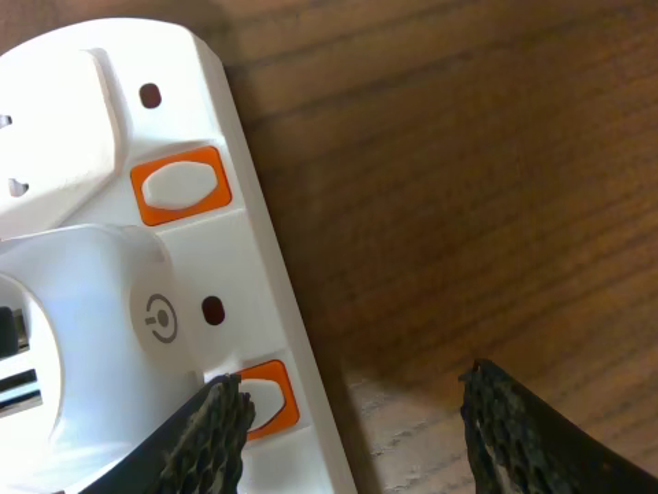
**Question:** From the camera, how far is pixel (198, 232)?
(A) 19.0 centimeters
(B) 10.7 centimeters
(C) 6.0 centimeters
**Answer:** B

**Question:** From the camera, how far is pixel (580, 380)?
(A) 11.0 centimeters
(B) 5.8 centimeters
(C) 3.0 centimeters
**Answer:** A

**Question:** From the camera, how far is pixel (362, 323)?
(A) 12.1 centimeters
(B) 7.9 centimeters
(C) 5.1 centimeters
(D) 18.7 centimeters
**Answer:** A

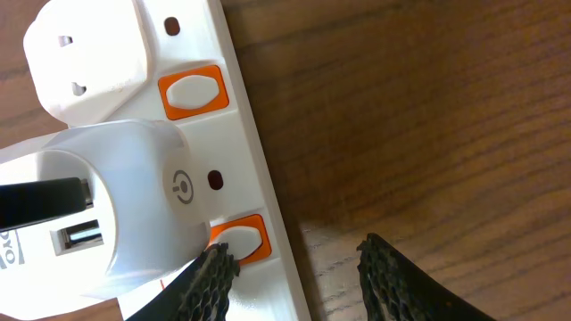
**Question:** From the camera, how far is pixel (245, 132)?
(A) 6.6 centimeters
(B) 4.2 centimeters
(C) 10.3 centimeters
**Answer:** C

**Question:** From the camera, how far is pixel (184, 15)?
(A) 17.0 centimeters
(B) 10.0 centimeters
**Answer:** B

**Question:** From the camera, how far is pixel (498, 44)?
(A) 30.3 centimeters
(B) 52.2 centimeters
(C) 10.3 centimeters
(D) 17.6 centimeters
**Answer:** C

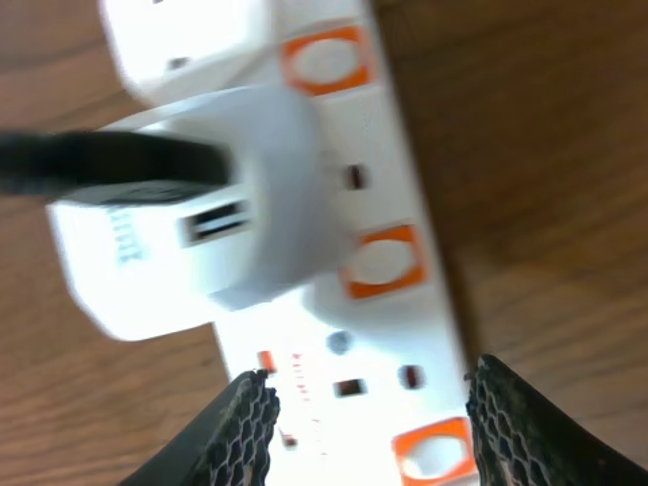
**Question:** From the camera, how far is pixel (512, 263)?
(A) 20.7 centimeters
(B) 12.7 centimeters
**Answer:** B

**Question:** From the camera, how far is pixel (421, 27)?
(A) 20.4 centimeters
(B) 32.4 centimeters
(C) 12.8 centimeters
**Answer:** C

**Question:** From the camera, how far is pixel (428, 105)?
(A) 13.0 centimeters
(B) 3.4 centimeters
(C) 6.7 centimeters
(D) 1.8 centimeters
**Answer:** A

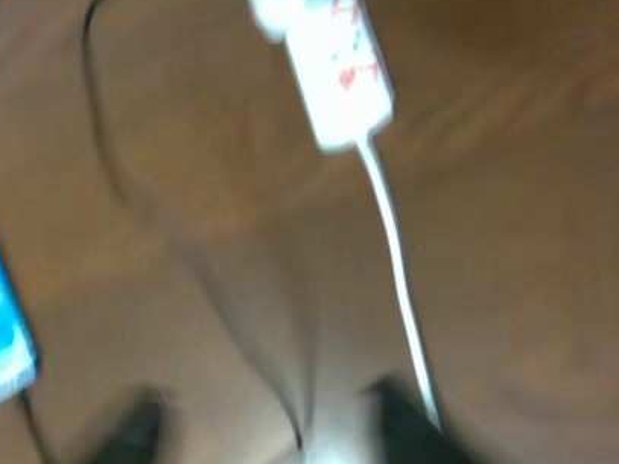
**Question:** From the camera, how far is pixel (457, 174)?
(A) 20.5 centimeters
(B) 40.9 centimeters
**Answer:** B

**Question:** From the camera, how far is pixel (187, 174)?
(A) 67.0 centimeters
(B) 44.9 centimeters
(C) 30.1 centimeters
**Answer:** B

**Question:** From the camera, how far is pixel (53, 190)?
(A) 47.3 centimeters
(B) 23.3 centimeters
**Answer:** A

